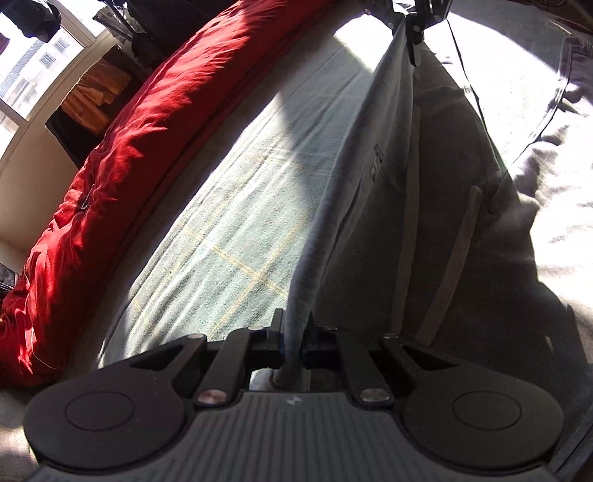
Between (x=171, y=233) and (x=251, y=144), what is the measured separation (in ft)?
0.686

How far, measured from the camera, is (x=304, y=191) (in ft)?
1.154

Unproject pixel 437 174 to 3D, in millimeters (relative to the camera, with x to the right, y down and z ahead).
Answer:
(159, -83, 267)

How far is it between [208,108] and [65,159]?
5.224 feet

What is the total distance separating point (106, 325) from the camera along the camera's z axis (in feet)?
1.467

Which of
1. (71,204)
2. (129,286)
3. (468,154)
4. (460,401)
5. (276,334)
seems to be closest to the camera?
(460,401)

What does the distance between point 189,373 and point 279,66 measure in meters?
0.683

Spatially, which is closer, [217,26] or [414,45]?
[414,45]

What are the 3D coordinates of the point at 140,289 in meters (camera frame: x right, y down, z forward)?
(-0.269, 0.069, 0.430)

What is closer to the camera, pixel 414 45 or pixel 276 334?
pixel 276 334

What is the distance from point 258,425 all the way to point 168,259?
0.426 metres

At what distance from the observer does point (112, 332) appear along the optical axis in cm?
42.7

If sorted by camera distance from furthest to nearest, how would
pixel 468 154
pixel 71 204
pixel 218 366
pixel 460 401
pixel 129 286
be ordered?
pixel 71 204
pixel 129 286
pixel 468 154
pixel 218 366
pixel 460 401

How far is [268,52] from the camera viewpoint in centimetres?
55.6

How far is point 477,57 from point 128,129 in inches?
30.40

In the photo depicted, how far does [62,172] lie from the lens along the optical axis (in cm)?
135.4

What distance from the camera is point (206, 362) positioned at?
8.5cm

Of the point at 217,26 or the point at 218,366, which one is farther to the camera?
the point at 217,26

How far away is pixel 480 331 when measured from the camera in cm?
18.3

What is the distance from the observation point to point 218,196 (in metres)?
0.433

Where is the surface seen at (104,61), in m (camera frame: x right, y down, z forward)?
(-1.039, -1.033, 0.971)

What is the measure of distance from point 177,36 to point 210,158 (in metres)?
1.127

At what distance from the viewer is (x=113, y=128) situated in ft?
2.242
